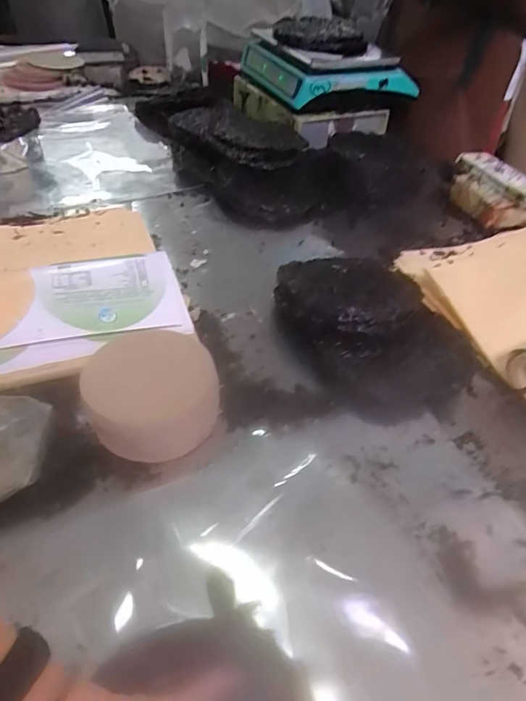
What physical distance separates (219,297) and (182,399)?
0.732ft

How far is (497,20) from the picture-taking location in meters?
1.003

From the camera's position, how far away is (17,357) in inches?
22.03

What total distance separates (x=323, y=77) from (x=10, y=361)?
86.4 cm

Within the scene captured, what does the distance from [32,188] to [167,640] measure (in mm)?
922

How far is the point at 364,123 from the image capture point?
112.3 centimetres

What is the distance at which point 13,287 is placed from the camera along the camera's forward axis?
0.610 meters

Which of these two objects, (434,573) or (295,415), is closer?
(434,573)

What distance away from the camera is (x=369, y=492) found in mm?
507

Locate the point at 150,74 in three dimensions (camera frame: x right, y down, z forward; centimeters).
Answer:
(-33.5, -82.0, 142.7)

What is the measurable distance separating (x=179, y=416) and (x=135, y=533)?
134 millimetres

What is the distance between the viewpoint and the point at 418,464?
0.532 metres

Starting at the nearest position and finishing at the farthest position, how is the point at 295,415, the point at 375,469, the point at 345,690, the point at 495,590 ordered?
the point at 345,690, the point at 495,590, the point at 375,469, the point at 295,415

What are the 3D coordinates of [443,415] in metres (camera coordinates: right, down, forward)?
(0.218, 0.078, 0.580)

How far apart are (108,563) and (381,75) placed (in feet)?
3.533

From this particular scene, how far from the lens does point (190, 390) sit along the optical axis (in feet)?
1.815

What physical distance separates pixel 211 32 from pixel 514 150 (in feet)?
3.246

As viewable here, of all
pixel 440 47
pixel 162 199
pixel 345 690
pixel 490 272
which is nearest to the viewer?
pixel 345 690

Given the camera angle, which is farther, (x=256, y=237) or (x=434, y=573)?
(x=256, y=237)

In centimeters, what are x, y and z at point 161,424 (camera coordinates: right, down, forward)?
(-11.3, 8.1, 53.1)

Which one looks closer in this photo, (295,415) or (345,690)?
(345,690)

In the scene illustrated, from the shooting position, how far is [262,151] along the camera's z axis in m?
0.932

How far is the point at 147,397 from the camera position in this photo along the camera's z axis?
0.546 meters
